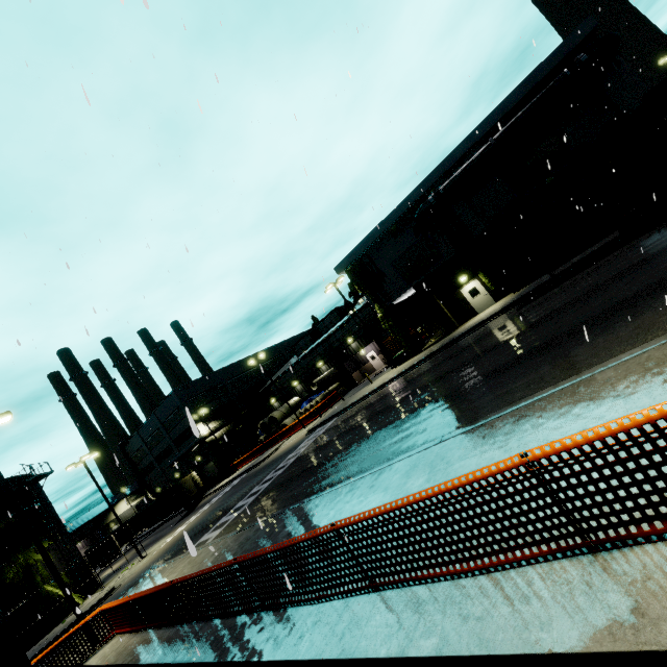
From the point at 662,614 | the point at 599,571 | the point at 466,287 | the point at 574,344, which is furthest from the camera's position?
the point at 466,287

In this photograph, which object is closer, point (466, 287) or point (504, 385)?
point (504, 385)

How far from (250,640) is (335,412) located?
25.5m

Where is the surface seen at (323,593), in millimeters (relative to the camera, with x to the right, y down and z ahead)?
(-162, 4264, 5469)

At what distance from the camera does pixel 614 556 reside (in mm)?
3146

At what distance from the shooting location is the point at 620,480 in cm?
307

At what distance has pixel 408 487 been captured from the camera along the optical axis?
286 inches

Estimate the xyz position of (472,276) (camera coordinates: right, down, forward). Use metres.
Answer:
(10.81, -4.41, 25.91)

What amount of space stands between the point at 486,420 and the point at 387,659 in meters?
5.12

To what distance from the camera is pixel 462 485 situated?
380cm

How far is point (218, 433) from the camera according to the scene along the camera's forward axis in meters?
50.0

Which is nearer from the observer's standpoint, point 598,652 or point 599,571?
point 598,652

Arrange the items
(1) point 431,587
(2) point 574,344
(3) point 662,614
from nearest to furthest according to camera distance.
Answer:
(3) point 662,614 → (1) point 431,587 → (2) point 574,344

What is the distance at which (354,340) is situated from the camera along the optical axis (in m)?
42.9

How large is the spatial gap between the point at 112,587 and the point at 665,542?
3220cm

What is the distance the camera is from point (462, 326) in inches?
1032

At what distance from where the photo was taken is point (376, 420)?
17.1 meters

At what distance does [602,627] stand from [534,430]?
3.64m

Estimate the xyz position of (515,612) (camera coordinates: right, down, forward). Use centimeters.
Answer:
(179, 274, 328)

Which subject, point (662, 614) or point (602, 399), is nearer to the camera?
point (662, 614)

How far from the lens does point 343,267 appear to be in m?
29.8

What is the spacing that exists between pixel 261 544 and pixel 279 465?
51.9ft

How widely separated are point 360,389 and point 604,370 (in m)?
31.6
